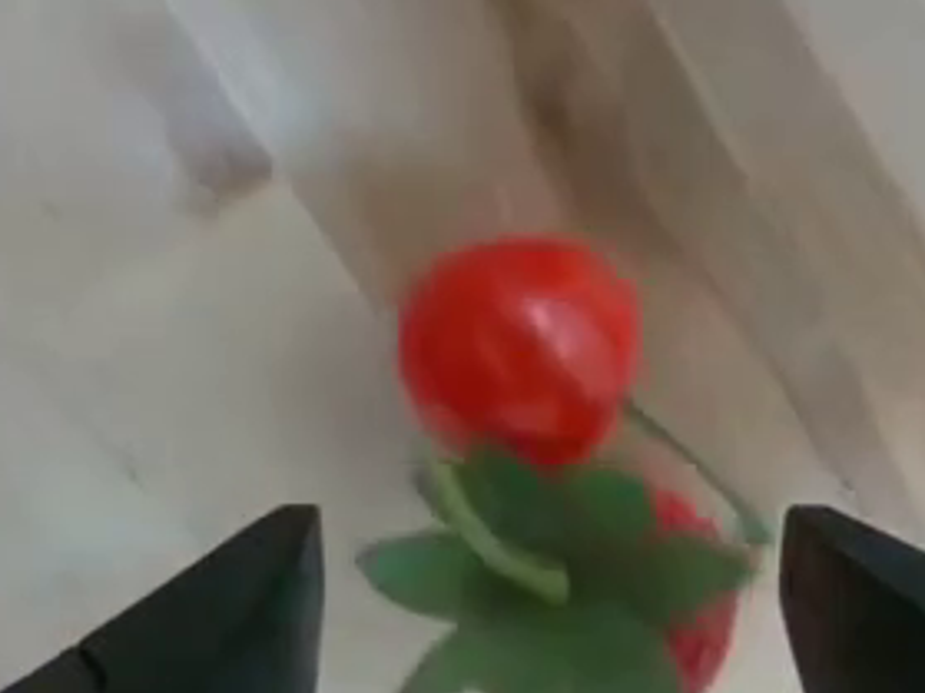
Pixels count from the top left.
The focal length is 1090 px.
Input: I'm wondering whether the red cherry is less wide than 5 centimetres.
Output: Yes.
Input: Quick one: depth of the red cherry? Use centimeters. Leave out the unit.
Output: 10.9
